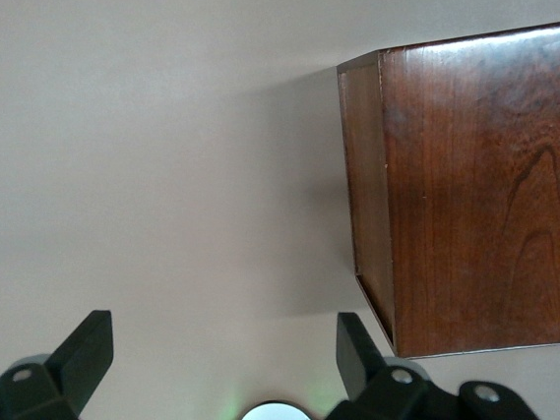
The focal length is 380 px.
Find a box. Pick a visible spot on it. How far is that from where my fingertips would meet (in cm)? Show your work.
Where the fingertips would meet: at (224, 332), depth ≈ 16.4 cm
Box: at (462, 194), depth ≈ 38.9 cm
Forward = object depth − fingertip depth = 38.9 − 16.4 = 22.5 cm
Right of the fingertips ≈ 23.0 cm
Down from the fingertips ≈ -5.6 cm
Distance = √(forward² + right² + down²) = √(22.5² + 23.0² + (-5.6)²) = 32.7 cm
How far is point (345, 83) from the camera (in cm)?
53.7
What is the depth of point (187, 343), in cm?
68.5
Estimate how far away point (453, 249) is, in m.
0.403
